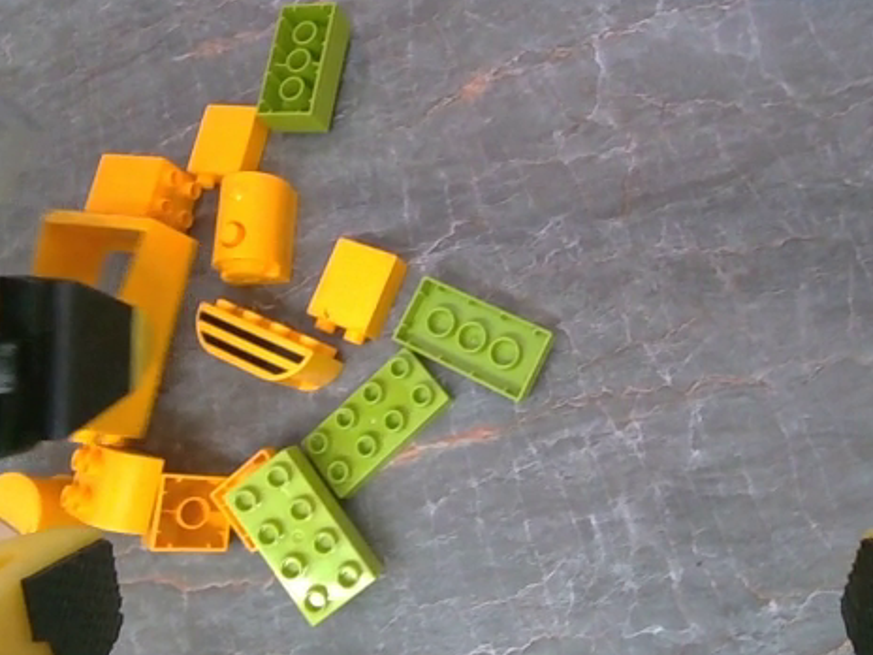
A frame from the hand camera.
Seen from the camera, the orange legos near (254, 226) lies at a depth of 0.345 m.
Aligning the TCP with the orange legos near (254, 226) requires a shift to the left.
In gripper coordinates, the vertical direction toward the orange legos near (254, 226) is down.
